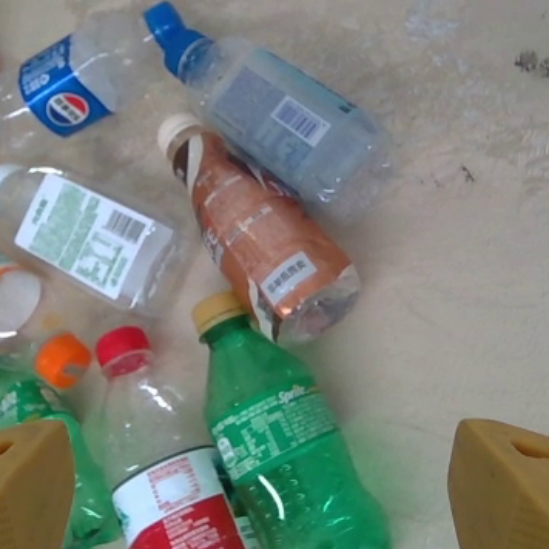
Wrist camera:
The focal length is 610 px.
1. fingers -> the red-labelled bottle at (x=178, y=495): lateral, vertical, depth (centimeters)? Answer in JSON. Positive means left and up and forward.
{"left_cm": 4.1, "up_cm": -17.7, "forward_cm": 13.7}
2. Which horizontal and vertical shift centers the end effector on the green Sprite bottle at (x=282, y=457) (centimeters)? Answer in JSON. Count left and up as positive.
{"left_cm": -1.0, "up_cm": -15.0}
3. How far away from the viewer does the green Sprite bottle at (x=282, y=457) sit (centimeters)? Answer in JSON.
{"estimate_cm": 28.3}
